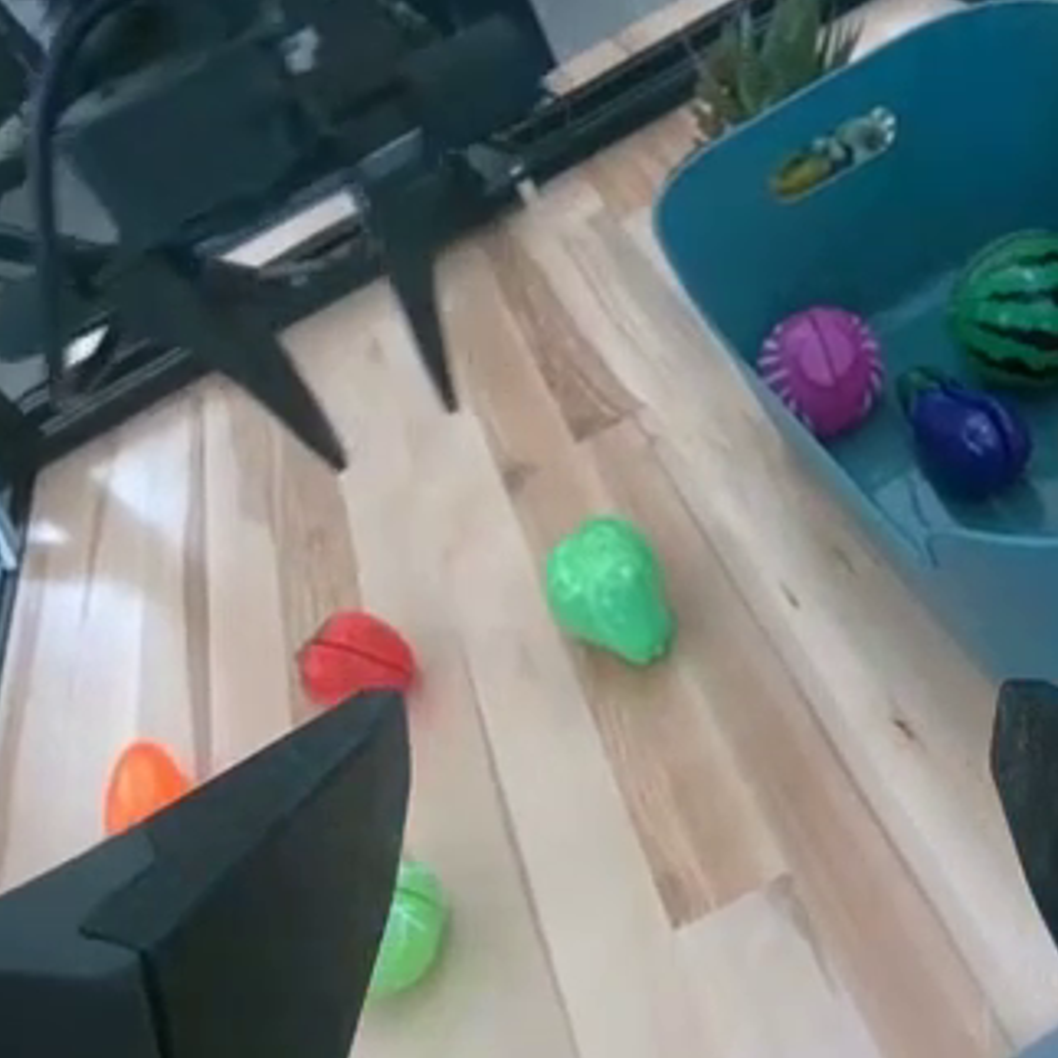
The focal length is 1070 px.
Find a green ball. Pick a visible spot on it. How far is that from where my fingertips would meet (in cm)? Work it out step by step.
Where the fingertips would meet: at (708, 723), depth ≈ 10.9 cm
Green ball: at (427, 899), depth ≈ 37.1 cm
Forward = object depth - fingertip depth = 37.1 - 10.9 = 26.2 cm
Right of the fingertips ≈ -7.2 cm
Down from the fingertips ≈ 10.6 cm
Total distance = √(forward² + right² + down²) = √(26.2² + (-7.2)² + 10.6²) = 29.2 cm
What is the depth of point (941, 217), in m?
0.487
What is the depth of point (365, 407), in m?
0.648
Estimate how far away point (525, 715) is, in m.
0.442
